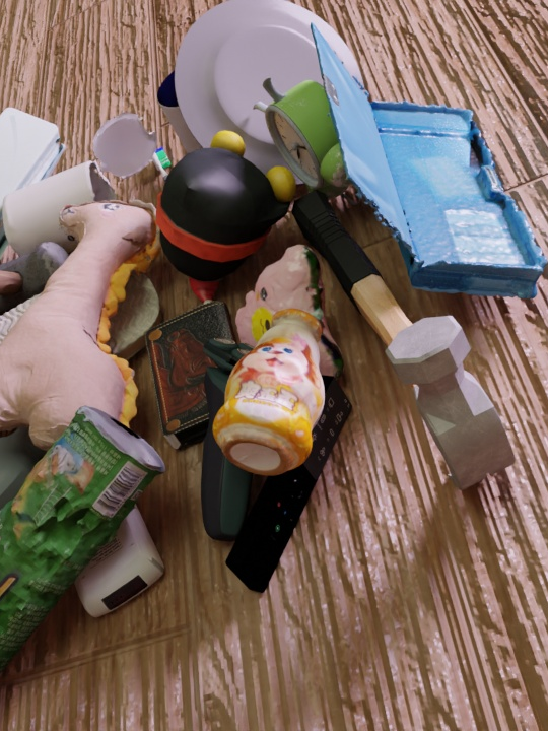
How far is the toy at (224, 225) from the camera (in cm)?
77.2
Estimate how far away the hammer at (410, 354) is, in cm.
63.3
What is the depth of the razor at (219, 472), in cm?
63.8
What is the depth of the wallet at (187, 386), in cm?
72.7
